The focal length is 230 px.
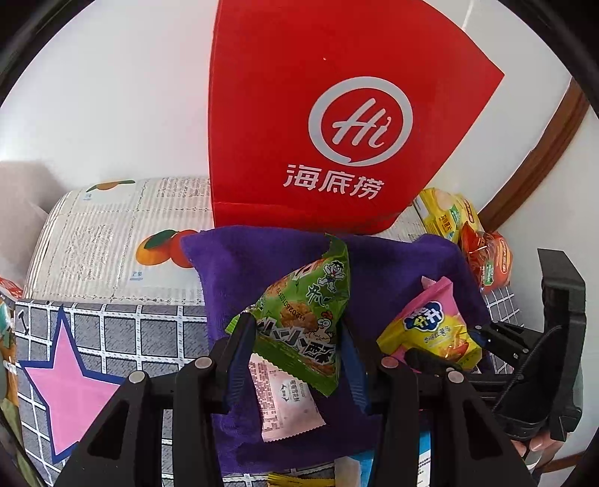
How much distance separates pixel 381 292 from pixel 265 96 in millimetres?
224

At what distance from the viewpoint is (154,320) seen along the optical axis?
0.588ft

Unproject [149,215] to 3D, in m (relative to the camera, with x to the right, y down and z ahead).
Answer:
(-0.180, -0.055, 0.239)

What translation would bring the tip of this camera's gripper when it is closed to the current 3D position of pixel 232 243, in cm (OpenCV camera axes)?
(-5.7, -5.0, 7.2)

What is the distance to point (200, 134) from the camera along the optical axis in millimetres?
239

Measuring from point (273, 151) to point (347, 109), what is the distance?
66mm

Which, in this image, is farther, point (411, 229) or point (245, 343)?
point (411, 229)

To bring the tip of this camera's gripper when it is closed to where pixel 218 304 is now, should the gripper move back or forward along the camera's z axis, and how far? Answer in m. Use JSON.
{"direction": "forward", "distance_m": 0.047}

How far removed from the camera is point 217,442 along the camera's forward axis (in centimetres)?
11.5

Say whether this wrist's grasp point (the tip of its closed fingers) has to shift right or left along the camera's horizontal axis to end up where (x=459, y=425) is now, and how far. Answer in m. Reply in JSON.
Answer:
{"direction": "right", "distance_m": 0.049}

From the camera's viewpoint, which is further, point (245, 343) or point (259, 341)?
point (259, 341)

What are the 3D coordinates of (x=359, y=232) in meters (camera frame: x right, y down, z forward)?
(0.079, -0.035, 0.279)

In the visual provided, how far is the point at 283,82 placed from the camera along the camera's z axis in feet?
0.371

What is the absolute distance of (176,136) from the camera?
231mm

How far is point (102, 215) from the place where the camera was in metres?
0.217

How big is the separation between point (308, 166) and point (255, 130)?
0.186 ft

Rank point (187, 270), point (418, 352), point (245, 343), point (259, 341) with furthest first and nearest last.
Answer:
point (187, 270), point (418, 352), point (259, 341), point (245, 343)

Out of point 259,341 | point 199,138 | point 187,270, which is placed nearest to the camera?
point 259,341

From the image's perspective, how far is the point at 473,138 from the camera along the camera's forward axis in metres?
0.284

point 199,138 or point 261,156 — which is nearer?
point 261,156

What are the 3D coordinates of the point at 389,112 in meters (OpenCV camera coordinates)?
(0.070, -0.110, 0.135)

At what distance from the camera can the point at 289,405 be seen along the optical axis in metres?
0.159

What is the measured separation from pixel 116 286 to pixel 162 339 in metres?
0.081

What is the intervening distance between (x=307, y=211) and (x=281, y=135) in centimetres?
9.3

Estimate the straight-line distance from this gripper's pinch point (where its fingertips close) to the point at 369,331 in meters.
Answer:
0.127

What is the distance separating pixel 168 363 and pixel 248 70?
0.757 ft

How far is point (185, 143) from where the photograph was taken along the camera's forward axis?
0.243 m
